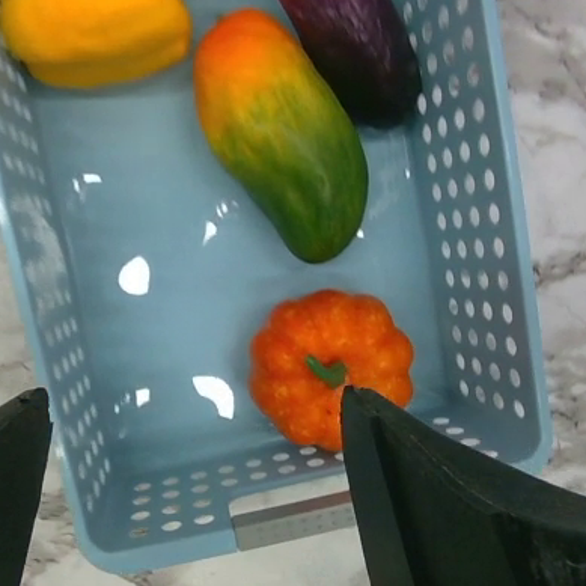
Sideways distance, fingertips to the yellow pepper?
2 in to the left
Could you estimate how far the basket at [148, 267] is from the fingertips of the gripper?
about 7 in
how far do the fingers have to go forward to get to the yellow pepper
about 7 in
